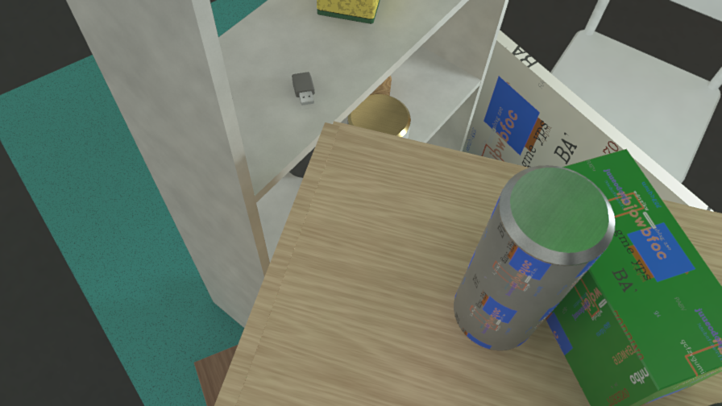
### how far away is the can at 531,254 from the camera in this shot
26.2 cm

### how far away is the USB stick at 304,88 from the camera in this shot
54.8 cm

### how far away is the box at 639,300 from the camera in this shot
30.9 cm

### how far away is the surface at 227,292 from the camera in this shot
80.6 cm

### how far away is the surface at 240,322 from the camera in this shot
91.1 cm

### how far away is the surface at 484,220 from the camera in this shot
42.0 cm

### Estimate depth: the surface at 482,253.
30.5 cm

